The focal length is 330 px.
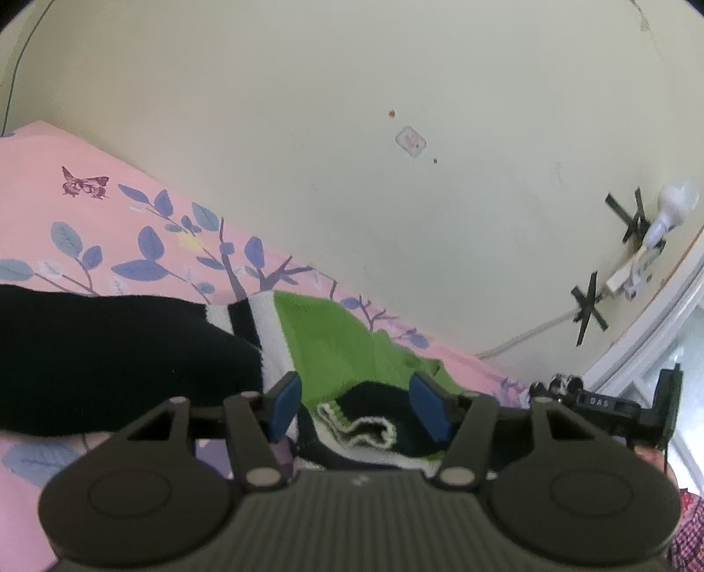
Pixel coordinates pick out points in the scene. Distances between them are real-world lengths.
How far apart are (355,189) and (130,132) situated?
280 mm

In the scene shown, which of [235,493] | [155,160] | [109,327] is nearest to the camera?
[235,493]

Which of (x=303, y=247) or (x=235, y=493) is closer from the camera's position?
(x=235, y=493)

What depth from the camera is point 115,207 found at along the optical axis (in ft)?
0.760

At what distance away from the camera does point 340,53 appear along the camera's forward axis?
0.266m

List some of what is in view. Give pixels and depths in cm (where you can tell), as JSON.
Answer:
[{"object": "white cable", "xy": [527, 335]}, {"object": "wavy white-and-green hem", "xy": [370, 430]}, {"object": "cream wall", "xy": [352, 132], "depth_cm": 32.1}, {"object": "pink flowered sheet", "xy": [132, 210], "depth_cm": 24.9}, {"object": "small green knit garment", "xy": [333, 342], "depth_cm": 29.0}]

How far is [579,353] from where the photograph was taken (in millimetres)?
629

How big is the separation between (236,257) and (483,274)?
340mm

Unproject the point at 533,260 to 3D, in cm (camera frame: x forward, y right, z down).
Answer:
(45.6, 27.3, -6.5)

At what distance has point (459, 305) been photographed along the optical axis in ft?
1.589

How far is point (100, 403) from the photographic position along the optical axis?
117mm

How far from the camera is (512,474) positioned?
56 mm

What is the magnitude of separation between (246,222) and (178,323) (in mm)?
220

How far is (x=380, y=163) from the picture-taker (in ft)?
1.134

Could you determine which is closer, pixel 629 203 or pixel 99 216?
pixel 99 216

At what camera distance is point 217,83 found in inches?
10.27

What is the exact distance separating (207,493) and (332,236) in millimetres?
360

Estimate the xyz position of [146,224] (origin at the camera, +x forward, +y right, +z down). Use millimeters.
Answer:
(253, -200, -73)
